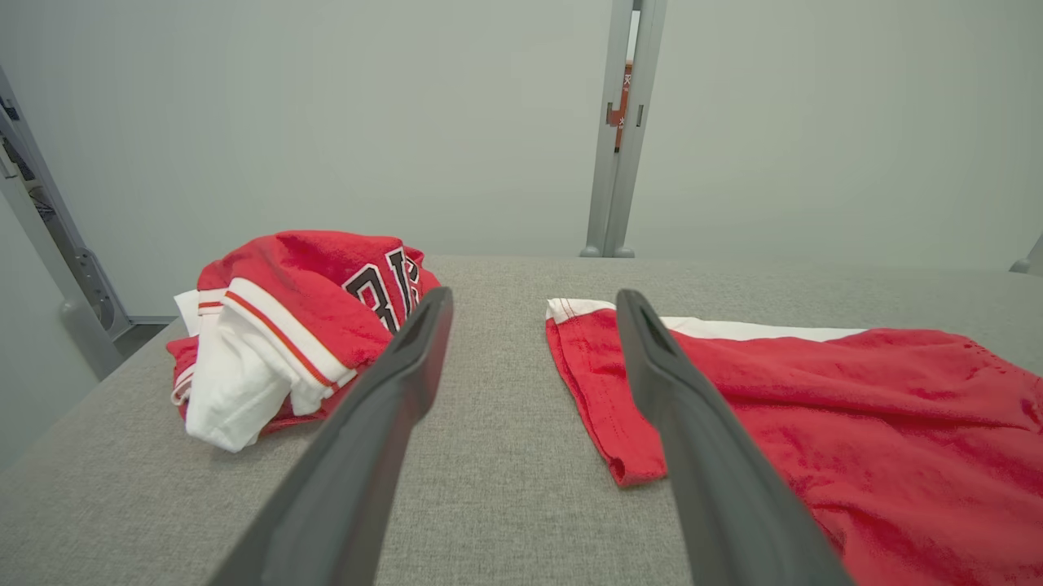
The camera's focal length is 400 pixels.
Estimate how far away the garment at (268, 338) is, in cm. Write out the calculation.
True span ≈ 13.5 cm
Endpoints: (189, 434), (355, 235)
Span in pixels = √((355 - 189)² + (434 - 235)²) = 259 px
Distance from the camera = focal length × true span / span in pixels = 400 × 13.5 / 259 = 20.8 cm
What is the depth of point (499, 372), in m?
0.28
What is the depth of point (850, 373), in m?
0.24
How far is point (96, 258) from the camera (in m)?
0.73
